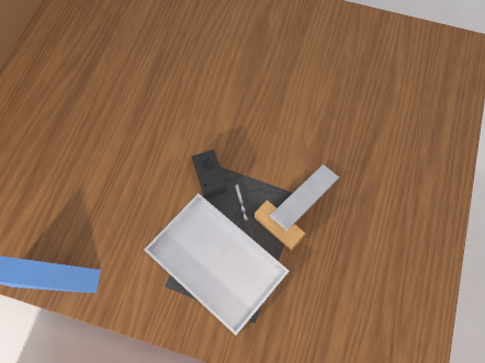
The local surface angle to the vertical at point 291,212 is 74°.
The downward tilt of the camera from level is 70°.
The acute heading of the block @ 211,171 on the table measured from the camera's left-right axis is 72°.
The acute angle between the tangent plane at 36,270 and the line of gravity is 61°.
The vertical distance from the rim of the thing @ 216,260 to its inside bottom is 2.4 centimetres.
